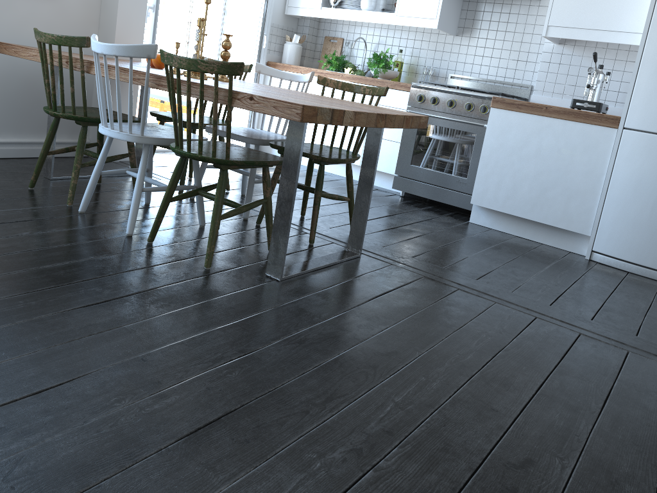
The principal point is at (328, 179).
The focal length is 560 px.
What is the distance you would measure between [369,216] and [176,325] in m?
2.03

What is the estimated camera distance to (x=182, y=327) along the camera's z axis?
1751mm

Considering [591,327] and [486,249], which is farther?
[486,249]

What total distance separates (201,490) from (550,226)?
10.0ft

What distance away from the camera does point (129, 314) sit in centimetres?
178

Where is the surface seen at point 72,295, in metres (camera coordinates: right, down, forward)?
(-0.83, 0.38, 1.84)

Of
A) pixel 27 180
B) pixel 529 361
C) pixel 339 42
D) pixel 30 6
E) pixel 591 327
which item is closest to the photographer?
pixel 529 361

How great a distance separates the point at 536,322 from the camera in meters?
2.28

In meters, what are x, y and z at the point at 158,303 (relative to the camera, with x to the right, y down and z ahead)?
(-0.57, 0.42, 1.90)

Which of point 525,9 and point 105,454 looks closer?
point 105,454

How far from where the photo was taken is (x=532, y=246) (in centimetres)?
353

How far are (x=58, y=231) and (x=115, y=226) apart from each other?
0.84ft

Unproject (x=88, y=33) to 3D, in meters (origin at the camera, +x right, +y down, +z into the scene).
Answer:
(-1.62, -0.98, 3.81)

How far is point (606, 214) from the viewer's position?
133 inches

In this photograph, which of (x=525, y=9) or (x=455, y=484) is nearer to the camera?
(x=455, y=484)

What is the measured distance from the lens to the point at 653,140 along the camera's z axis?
10.5 ft

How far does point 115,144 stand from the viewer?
3951 mm

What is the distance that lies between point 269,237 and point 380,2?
306cm

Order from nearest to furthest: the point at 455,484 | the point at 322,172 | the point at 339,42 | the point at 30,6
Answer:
the point at 455,484
the point at 322,172
the point at 30,6
the point at 339,42

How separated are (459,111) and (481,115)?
17 cm

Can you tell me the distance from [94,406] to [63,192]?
1955 millimetres

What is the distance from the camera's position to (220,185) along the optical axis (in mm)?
2273

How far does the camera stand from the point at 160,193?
3.32 meters
